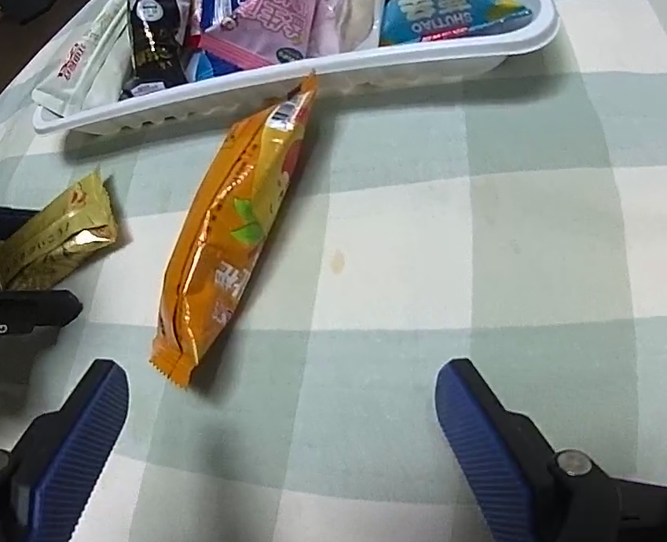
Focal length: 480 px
Report the depth value at the white tray at pixel (434, 72). Answer in centimeters. Reply in plain English. It's about 18.3 cm away.
Report the depth value at the spot at pixel (39, 22). Answer in centimeters. Reply in plain English. It's about 177.8 cm away.
Report the depth value at the gold packet at pixel (53, 236). Answer in centimeters. Reply in plain English. It's about 20.6 cm away.
Report the depth value at the spot at pixel (611, 102). Answer in centimeters. Reply in plain English. It's about 16.5 cm away.
Report the depth value at the spot at pixel (434, 359). Answer in centimeters. Reply in plain English. It's about 14.7 cm away.
